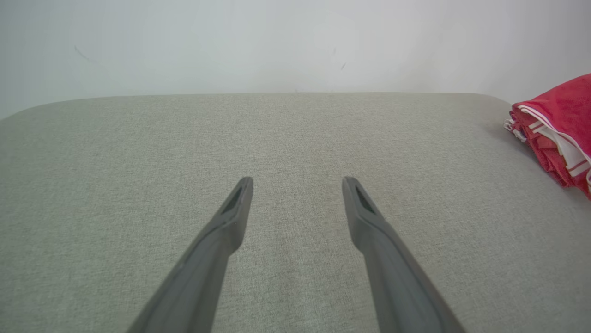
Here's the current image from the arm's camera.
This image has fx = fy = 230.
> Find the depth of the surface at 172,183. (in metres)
0.230
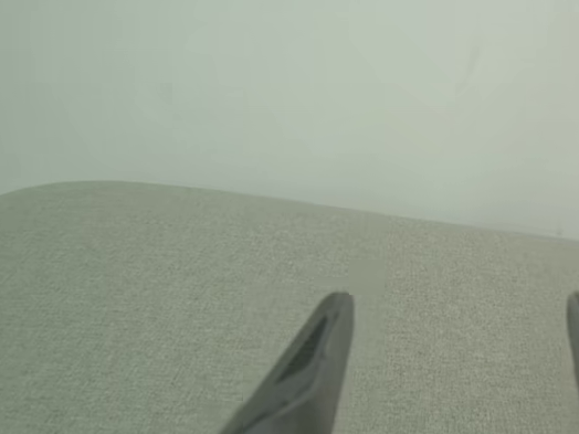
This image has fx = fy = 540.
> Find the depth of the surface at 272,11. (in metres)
0.577
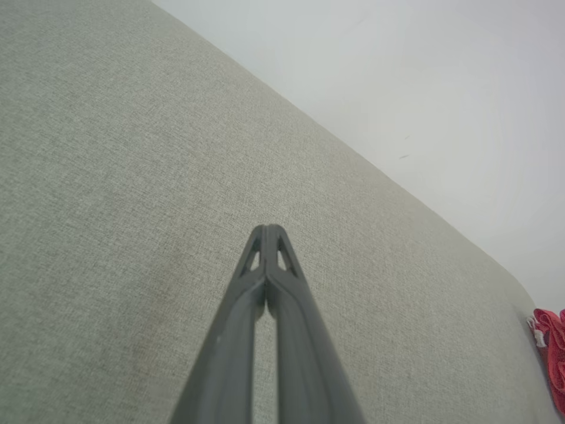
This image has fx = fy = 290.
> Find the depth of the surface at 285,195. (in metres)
0.256
